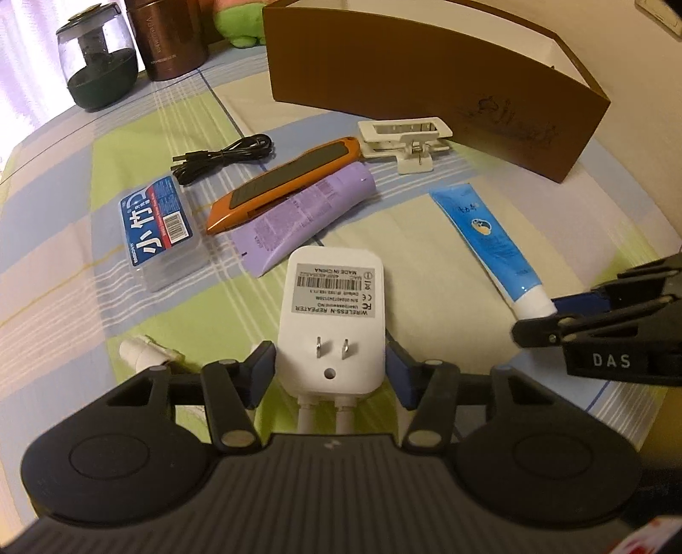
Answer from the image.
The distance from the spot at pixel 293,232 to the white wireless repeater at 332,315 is 8.1 centimeters.
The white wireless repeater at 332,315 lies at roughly 16.0 centimeters from the camera.
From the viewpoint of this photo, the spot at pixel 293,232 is 21.8 centimeters away.
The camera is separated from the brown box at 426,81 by 24.5 centimeters.
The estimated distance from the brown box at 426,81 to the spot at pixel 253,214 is 19.6 centimeters.
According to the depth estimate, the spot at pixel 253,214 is 23.5 centimeters from the camera.
